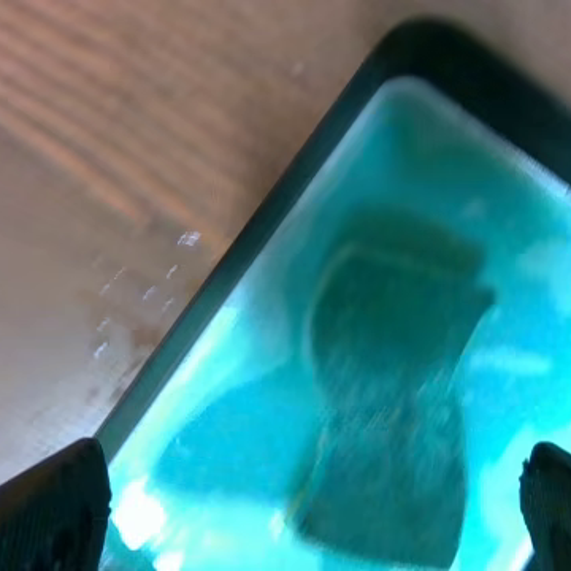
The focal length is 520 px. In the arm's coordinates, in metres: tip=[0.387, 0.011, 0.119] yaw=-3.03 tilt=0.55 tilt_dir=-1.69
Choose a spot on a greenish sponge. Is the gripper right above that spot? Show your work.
Greenish sponge: at (395, 381)
Spot straight below the gripper: (272, 388)
Offset right in the image ≈ 0.044 m
Offset up in the image ≈ 0.006 m
Image right, in the arm's axes = (cos(yaw), sin(yaw)) = (cos(-3.03), sin(-3.03)) = (-0.994, -0.111)
Image up, in the arm's axes = (-sin(yaw), cos(yaw)) = (0.111, -0.994)
Move = offset right · image right + offset up · image up = 0.044 · (-0.994, -0.111) + 0.006 · (0.111, -0.994) = (-0.043, -0.011) m
Goal = tip + move = (0.387, 0.011) + (-0.043, -0.011) = (0.344, 0.000) m
Distance to move = √((-0.043)² + (-0.011)²) = 0.044 m
Lined up (within 0.02 m)? 0.044 ≥ 0.02, so no
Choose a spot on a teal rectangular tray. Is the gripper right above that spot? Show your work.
Teal rectangular tray: at (567, 272)
Spot straight below the gripper: (272, 388)
Offset right in the image ≈ 0.133 m
Offset up in the image ≈ 0.052 m
Image right, in the arm's axes = (cos(yaw), sin(yaw)) = (cos(-3.03), sin(-3.03)) = (-0.994, -0.111)
Image up, in the arm's axes = (-sin(yaw), cos(yaw)) = (0.111, -0.994)
Move = offset right · image right + offset up · image up = 0.133 · (-0.994, -0.111) + 0.052 · (0.111, -0.994) = (-0.126, -0.066) m
Goal = tip + move = (0.387, 0.011) + (-0.126, -0.066) = (0.261, -0.055) m
Distance to move = √((-0.126)² + (-0.066)²) = 0.142 m
Lined up (within 0.02 m)? 0.142 ≥ 0.02, so no
